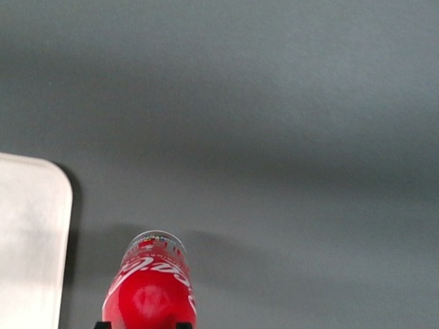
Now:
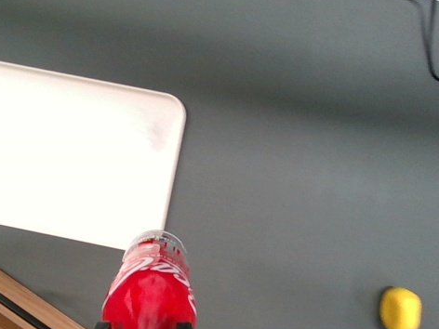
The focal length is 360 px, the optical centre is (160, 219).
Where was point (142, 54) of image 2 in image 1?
out of view
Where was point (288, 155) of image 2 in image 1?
[248, 248]
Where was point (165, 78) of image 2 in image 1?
[37, 131]
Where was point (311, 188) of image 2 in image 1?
[286, 296]
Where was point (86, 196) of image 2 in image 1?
out of view
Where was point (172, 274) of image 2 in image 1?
moved
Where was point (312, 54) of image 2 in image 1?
[281, 82]
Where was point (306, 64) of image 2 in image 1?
[273, 100]
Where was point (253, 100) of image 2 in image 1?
[187, 163]
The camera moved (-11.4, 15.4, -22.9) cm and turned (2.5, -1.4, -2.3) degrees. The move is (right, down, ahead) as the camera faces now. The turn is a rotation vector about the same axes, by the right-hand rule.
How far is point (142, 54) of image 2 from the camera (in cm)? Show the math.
Same point in image 1: out of view, so can't triangulate
Estimated depth ~ 57.4 cm
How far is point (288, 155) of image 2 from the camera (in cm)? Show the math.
Same point in image 1: (248, 248)
Lens distortion: small
Corrected for the turn = (248, 248) rotated by (-2.5, 1.4, 2.3) degrees = (256, 268)
Shift in y = 268 - 155 = 113 px
Pixels from centre = 268 - 219 = 49 px
Depth = (focal length * move down - pixels from centre * move ahead) / shift = (360 * 15.4 - 49 * (-22.9)) / 113 = (5544 - (-1122.1)) / 113 = 6666.1 / 113 = 59.0 cm
